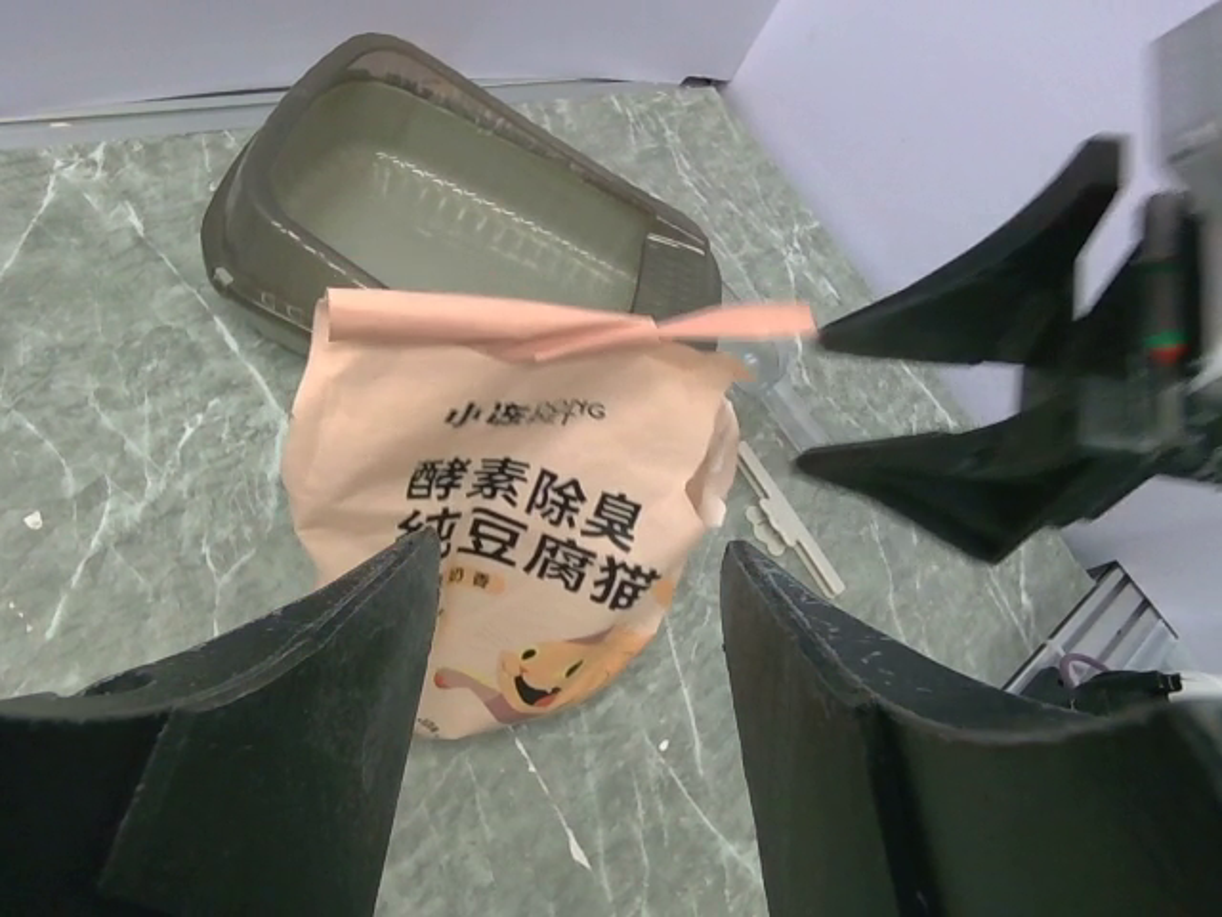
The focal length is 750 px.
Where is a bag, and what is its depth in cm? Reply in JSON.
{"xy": [562, 440], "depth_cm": 30.9}
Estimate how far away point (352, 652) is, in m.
0.100
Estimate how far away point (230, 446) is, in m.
0.474
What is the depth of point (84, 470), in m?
0.434
